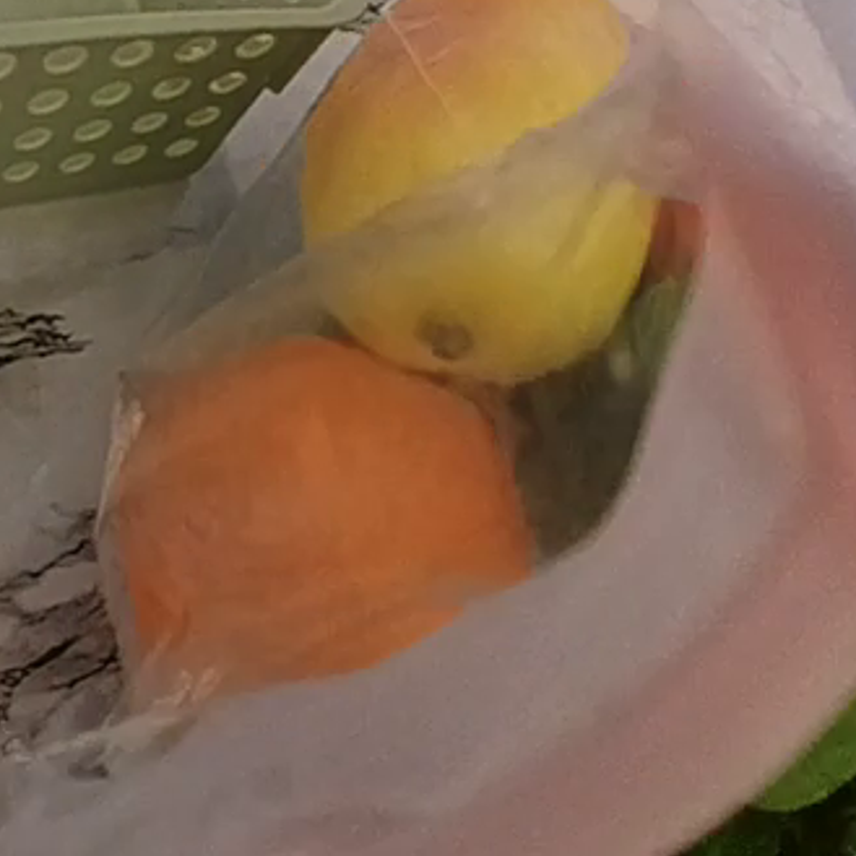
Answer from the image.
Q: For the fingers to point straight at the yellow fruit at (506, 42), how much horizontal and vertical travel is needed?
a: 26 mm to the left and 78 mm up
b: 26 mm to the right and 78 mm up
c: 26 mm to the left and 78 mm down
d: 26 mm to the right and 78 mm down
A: b
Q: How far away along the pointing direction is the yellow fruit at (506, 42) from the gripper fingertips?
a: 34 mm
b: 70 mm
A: b
